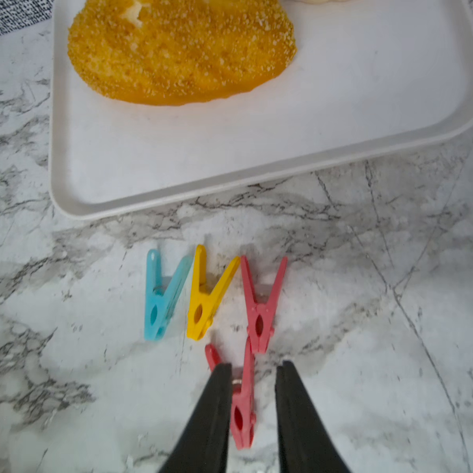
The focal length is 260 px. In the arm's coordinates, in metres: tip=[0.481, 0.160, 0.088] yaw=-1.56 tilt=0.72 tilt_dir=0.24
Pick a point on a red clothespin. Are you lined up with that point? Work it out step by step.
Red clothespin: at (261, 312)
Spot straight below the gripper: (277, 345)
Gap right in the picture ≈ -0.009 m
Gap up in the picture ≈ 0.018 m
Picture right, in the arm's axes = (cos(yaw), sin(yaw)) = (cos(-1.56), sin(-1.56)) = (0.011, -1.000)
Picture up, in the arm's axes = (-sin(yaw), cos(yaw)) = (1.000, 0.011)
Move = gap right × picture right + gap up × picture up = -0.009 × (0.011, -1.000) + 0.018 × (1.000, 0.011) = (0.018, 0.009) m
Goal = tip + move = (0.481, 0.160) + (0.018, 0.009) = (0.499, 0.169) m
Length of the move = √(0.018² + 0.009²) = 0.02012 m
Lined up (within 0.02 m)? 0.02012 ≥ 0.02, so no
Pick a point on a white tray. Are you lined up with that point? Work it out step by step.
White tray: at (385, 84)
Spot straight below the gripper: (277, 345)
Gap right in the picture ≈ 0.075 m
Gap up in the picture ≈ 0.156 m
Picture right, in the arm's axes = (cos(yaw), sin(yaw)) = (cos(-1.56), sin(-1.56)) = (0.011, -1.000)
Picture up, in the arm's axes = (-sin(yaw), cos(yaw)) = (1.000, 0.011)
Move = gap right × picture right + gap up × picture up = 0.075 × (0.011, -1.000) + 0.156 × (1.000, 0.011) = (0.157, -0.073) m
Goal = tip + move = (0.481, 0.160) + (0.157, -0.073) = (0.638, 0.087) m
Length of the move = √(0.157² + (-0.073)²) = 0.173 m
Lined up (within 0.02 m)? 0.173 ≥ 0.02, so no
